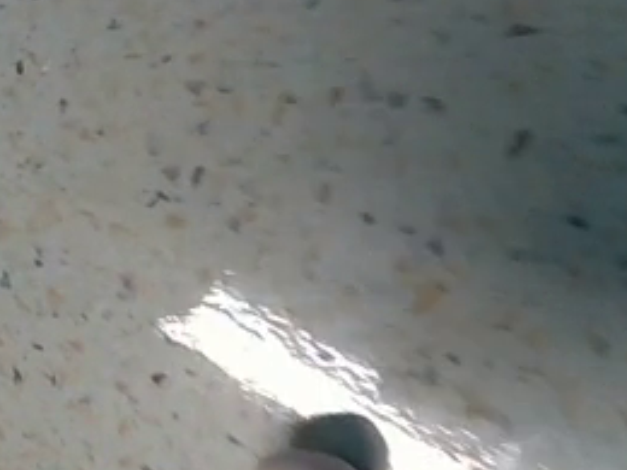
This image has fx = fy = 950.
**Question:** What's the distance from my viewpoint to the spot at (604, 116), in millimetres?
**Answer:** The distance between the lens and the spot at (604, 116) is 116 millimetres.

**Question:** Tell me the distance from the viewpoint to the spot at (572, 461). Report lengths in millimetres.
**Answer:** Relative to the camera, the spot at (572, 461) sits at a depth of 125 millimetres.

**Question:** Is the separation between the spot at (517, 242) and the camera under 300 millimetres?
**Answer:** yes

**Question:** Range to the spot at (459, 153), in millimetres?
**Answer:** The range from the camera to the spot at (459, 153) is 123 millimetres.

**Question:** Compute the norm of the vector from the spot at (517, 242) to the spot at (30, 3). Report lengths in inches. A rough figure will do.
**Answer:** The spot at (517, 242) and the spot at (30, 3) sit about 3 inches from each other.

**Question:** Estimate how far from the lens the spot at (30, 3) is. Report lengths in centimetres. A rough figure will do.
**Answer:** In this image, the depth of the spot at (30, 3) is roughly 14 centimetres.

